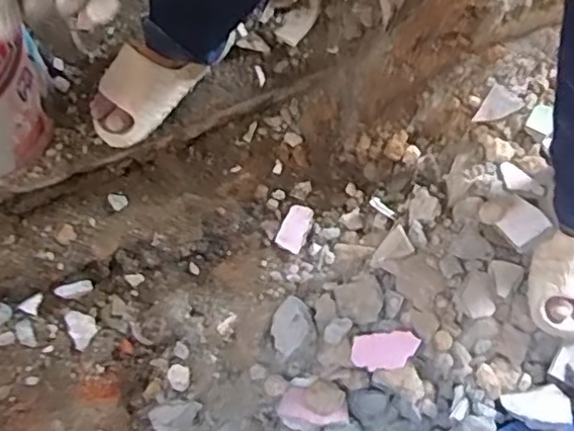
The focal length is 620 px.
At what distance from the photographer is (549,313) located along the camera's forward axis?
92.0 cm

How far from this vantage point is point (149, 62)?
3.080ft

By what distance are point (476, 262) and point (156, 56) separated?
0.581 metres

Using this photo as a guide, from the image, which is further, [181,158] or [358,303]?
[181,158]

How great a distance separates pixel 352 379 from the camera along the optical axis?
3.256 ft

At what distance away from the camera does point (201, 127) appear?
102.4 centimetres

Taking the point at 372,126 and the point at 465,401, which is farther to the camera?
the point at 372,126

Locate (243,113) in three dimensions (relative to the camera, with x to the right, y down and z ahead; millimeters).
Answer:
(-75, -174, 1068)

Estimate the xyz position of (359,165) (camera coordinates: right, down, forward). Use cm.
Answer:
(12.4, -8.6, 108.2)

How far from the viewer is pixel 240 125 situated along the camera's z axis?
1073 mm

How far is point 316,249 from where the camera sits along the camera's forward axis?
107.0 cm

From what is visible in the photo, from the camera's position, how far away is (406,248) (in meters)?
0.980

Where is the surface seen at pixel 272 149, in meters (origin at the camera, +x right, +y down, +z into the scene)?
(-0.026, -0.115, 1.089)

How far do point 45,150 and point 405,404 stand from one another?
2.228 feet

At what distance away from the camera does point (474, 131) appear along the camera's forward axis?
101.2 cm

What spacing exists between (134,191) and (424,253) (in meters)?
0.496

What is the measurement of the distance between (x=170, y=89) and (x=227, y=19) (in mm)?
138

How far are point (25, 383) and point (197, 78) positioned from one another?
1.907 feet

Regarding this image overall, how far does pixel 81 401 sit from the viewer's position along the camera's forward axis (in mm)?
1031

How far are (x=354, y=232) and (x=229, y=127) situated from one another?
27.7 centimetres
